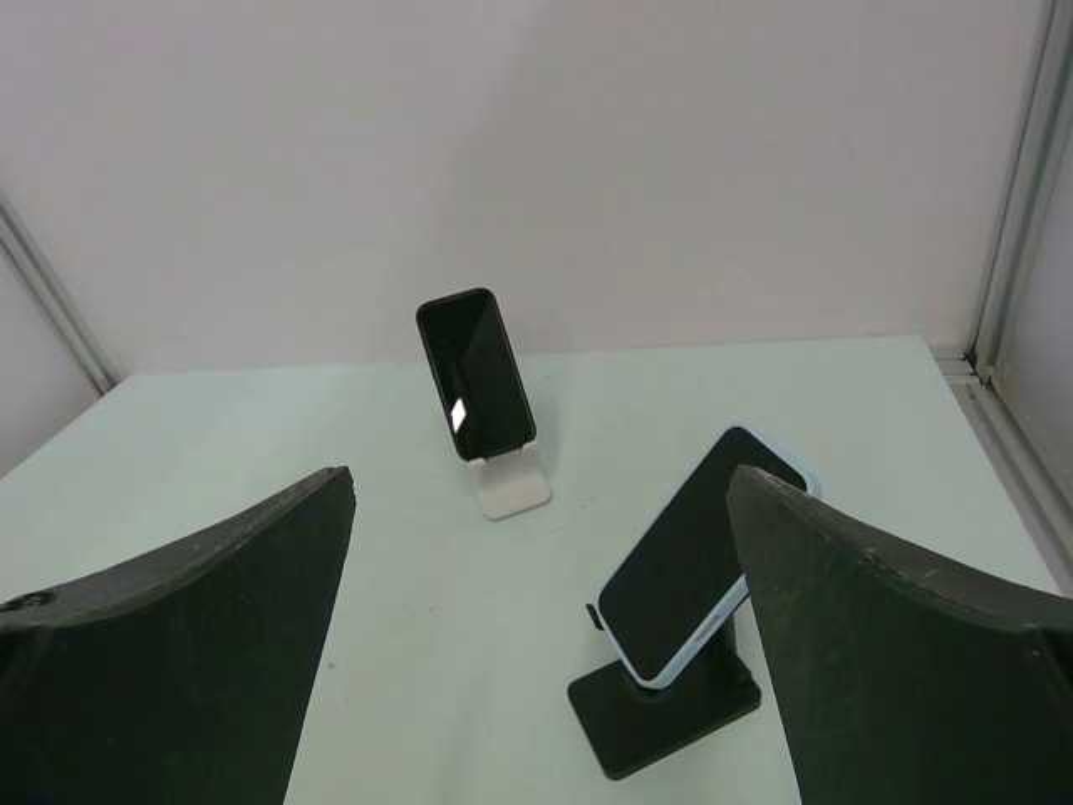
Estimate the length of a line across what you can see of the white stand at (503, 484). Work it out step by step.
Actual size ≈ 6.4 cm
Opposite edges: (478, 493), (542, 471)
Size in pixels = √((542 − 478)² + (493 − 471)²) = 68 px
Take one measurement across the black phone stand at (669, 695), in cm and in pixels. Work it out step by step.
Actual size ≈ 11.1 cm
Opposite edges: (587, 734), (742, 661)
Size in pixels = √((742 − 587)² + (734 − 661)²) = 171 px
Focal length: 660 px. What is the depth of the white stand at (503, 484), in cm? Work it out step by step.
Distance from the camera = focal length × actual size / size in pixels = 660 × 6.4 / 68 = 62.1 cm
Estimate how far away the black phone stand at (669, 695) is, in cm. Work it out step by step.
Distance from the camera = focal length × actual size / size in pixels = 660 × 11.1 / 171 = 42.8 cm
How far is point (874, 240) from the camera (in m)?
0.67
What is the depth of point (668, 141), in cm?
64.8
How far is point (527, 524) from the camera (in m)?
0.59
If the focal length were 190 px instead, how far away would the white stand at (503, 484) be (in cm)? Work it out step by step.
Distance from the camera = focal length × actual size / size in pixels = 190 × 6.4 / 68 = 17.9 cm
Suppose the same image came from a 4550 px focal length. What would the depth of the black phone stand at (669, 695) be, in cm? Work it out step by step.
Distance from the camera = focal length × actual size / size in pixels = 4550 × 11.1 / 171 = 295.4 cm
